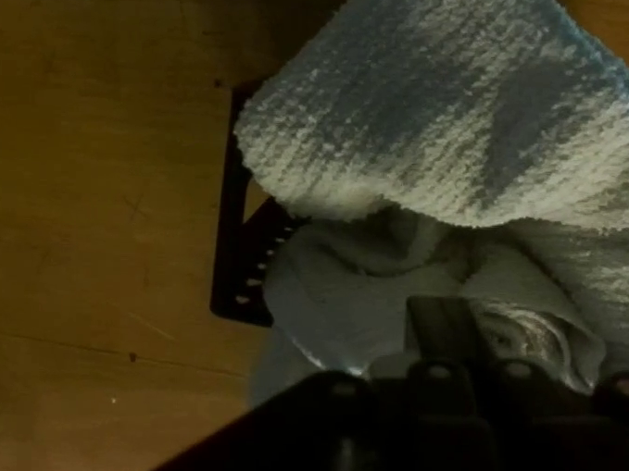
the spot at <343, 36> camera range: 190 mm
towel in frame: Y
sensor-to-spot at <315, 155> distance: 196 mm
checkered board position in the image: not in frame
